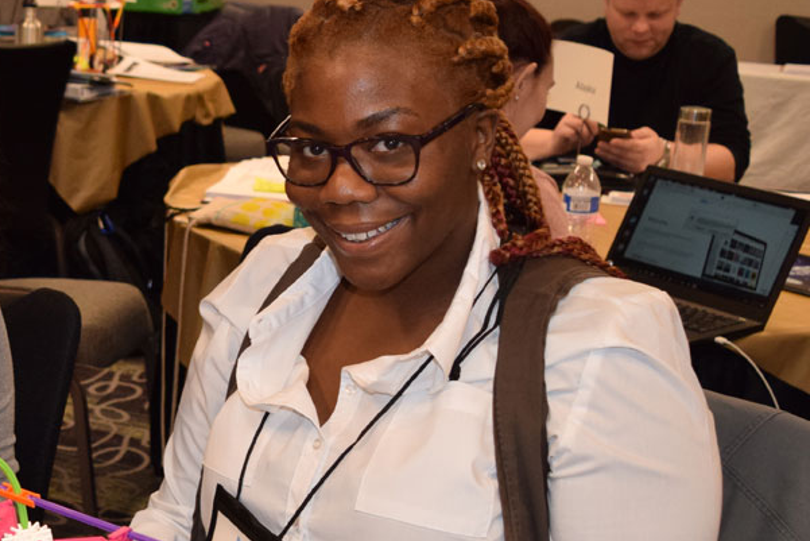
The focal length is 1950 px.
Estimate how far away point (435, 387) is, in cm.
177.3
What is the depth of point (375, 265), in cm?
177.2
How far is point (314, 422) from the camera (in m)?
1.816
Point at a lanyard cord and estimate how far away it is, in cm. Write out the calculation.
Location: (380, 414)
Opposite edges: (235, 498), (499, 315)
Size in pixels = √((499 − 235)² + (498 − 315)²) = 321 px
Actual size ≈ 29.3 cm
Distance = focal length × actual size / size in pixels = 1950 × 29.3 / 321 = 178.0 cm
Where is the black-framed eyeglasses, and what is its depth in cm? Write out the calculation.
Location: (359, 153)
Opposite edges: (275, 163), (485, 107)
Size in pixels = √((485 − 275)² + (163 − 107)²) = 217 px
Actual size ≈ 19.3 cm
Distance = focal length × actual size / size in pixels = 1950 × 19.3 / 217 = 173.4 cm
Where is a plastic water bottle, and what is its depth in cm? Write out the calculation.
Location: (581, 198)
Opposite edges: (581, 238), (582, 155)
Size in pixels = √((582 − 581)² + (238 − 155)²) = 83 px
Actual size ≈ 13.6 cm
Distance = focal length × actual size / size in pixels = 1950 × 13.6 / 83 = 319.5 cm
